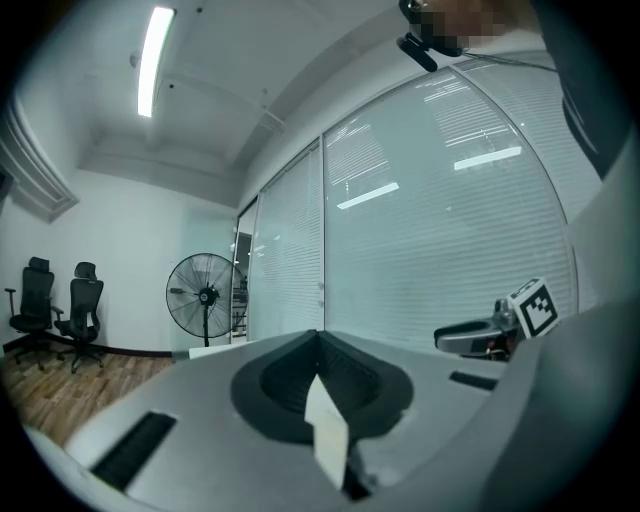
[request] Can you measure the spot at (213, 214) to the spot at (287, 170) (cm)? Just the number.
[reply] 163.4
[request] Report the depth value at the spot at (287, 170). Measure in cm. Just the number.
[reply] 143.9
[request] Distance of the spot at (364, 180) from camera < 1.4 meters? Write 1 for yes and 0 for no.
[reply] 1
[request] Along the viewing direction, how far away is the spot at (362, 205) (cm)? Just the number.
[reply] 73.9
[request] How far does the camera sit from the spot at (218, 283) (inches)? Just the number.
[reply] 50.0
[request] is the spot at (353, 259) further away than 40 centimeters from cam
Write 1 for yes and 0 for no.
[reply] 1
